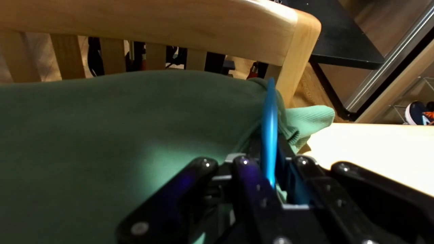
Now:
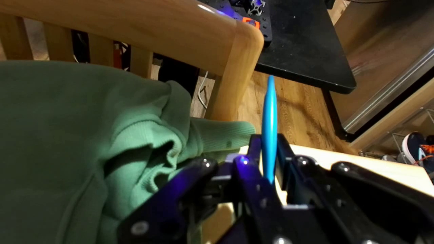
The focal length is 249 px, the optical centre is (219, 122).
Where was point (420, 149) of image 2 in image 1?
[423, 116]
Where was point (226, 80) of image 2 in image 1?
[286, 70]
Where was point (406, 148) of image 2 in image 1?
[409, 118]
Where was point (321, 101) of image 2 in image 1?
[319, 85]
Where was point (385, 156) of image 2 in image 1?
hidden
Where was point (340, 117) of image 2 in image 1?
[340, 98]
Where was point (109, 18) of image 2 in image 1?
[169, 24]
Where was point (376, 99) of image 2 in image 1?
[373, 75]
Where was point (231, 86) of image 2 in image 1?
[289, 75]
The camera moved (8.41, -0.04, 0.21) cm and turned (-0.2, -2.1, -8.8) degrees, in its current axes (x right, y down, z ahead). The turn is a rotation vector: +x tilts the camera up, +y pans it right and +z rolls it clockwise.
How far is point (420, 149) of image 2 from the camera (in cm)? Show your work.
In image 1: (423, 116)
Lens distortion: small
Without the rotation = (423, 116) rotated by (0.2, 2.1, 8.8) degrees = (437, 148)
Parallax in x = 437 - 420 = 17 px
Pixels from centre = 437 - 219 = 218 px
Depth = (focal length * move right - pixels from centre * move ahead) / parallax = (249 * 8.41 - 218 * 0.21) / 17 = (2094.09 - 45.78) / 17 = 2048.31 / 17 = 120.5 cm
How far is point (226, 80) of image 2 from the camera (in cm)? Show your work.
In image 1: (286, 70)
Lens distortion: small
Without the rotation = (286, 70) rotated by (0.2, 2.1, 8.8) degrees = (303, 80)
Parallax in x = 303 - 226 = 77 px
Pixels from centre = 303 - 219 = 84 px
Depth = (focal length * move right - pixels from centre * move ahead) / parallax = (249 * 8.41 - 84 * 0.21) / 77 = (2094.09 - 17.64) / 77 = 2076.45 / 77 = 27.0 cm
